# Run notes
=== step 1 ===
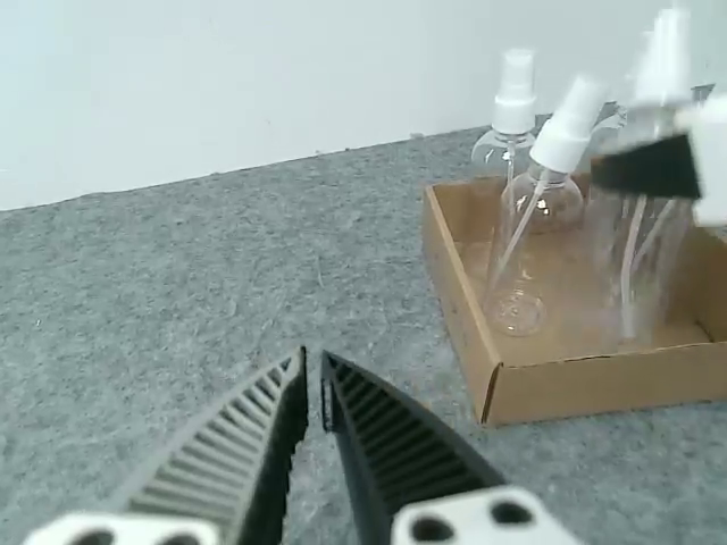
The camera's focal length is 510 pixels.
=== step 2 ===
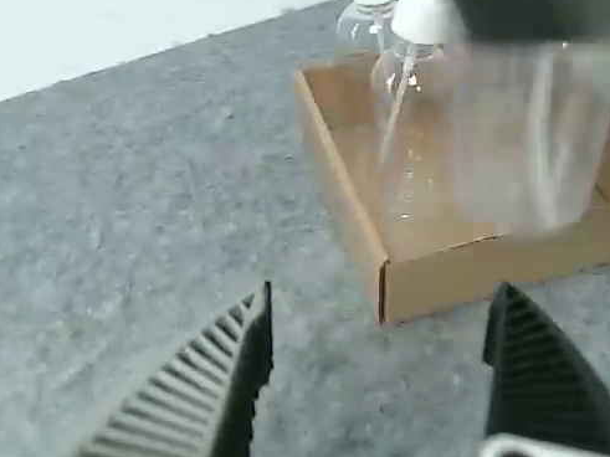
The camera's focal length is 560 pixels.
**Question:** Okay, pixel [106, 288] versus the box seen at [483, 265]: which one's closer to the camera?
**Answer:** box seen at [483, 265]

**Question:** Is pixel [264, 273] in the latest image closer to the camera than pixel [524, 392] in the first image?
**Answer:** No

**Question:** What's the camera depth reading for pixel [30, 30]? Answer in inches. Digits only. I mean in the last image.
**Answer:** 18.0

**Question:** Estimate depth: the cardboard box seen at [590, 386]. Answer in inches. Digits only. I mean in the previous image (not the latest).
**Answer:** 10.4

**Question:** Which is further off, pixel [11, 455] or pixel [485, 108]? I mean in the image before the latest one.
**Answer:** pixel [485, 108]

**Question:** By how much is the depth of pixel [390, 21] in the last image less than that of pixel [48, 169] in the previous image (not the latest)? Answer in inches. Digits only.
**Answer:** 6.4

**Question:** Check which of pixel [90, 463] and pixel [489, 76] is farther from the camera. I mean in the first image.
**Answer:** pixel [489, 76]

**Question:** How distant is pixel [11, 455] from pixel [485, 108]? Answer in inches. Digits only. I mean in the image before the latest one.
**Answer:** 20.2

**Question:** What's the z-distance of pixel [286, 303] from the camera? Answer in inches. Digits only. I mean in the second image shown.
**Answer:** 12.2

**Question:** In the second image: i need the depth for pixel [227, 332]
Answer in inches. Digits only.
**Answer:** 4.3

